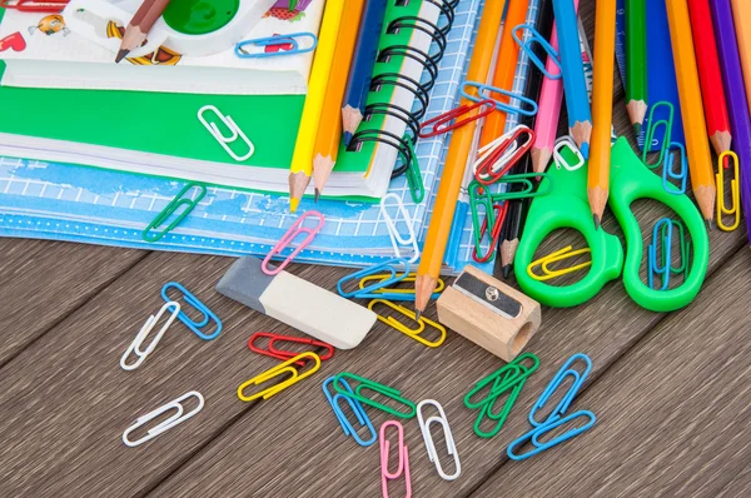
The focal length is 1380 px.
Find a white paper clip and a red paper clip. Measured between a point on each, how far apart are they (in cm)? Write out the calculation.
White paper clip: pixel (167, 422), depth ≈ 42.0 cm
Red paper clip: pixel (287, 353), depth ≈ 42.7 cm
Offset in the image plane ≈ 4.1 cm
Depth offset = 42.7 - 42.0 = 0.7 cm
Distance = √(offset in the image plane² + depth offset²) = √(4.1² + 0.7²) = 4.2 cm
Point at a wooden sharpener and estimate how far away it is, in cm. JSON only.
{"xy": [490, 313], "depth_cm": 41.3}
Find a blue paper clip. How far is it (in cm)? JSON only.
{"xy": [545, 431], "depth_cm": 40.7}
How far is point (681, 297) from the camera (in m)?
0.413
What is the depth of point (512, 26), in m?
0.465
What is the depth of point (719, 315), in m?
0.417
